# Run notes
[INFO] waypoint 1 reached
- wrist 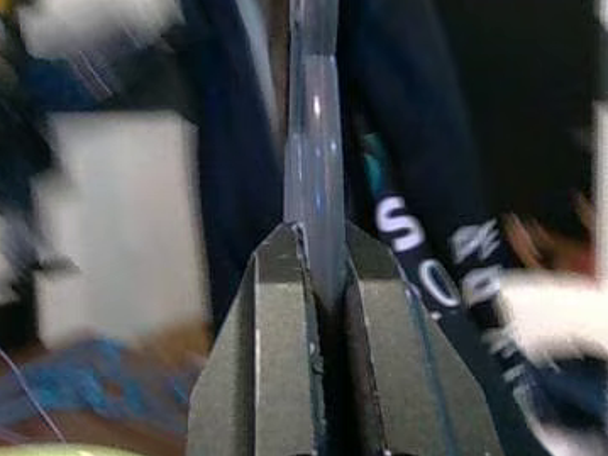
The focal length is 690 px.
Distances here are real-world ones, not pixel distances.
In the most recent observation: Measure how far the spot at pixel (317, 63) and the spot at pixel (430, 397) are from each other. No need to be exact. 2 inches
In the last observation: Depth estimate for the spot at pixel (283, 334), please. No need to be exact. 3 inches
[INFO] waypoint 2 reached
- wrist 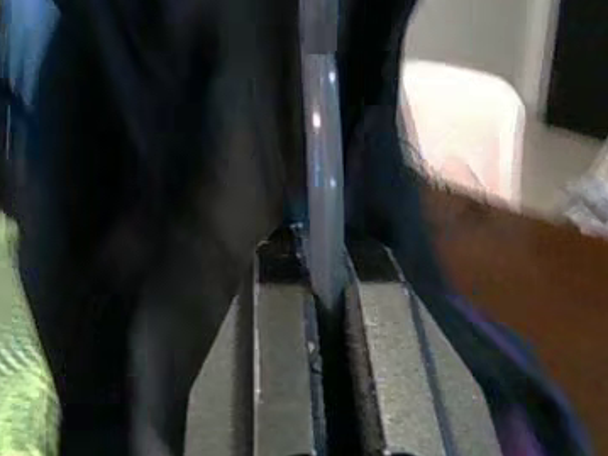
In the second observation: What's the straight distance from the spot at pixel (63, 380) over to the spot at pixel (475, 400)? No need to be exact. 5 inches
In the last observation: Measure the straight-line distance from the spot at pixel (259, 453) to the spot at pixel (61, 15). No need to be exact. 5 inches
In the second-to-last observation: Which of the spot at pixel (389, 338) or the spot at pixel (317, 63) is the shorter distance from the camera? the spot at pixel (389, 338)
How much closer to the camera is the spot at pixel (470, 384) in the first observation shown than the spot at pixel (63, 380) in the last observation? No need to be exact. 4 inches
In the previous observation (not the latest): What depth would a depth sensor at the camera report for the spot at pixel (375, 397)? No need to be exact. 3 inches
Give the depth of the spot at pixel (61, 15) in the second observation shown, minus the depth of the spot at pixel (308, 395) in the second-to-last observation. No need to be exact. 3 inches
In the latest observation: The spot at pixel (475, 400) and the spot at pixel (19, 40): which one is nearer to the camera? the spot at pixel (475, 400)
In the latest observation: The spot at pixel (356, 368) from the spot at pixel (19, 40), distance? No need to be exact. 5 inches
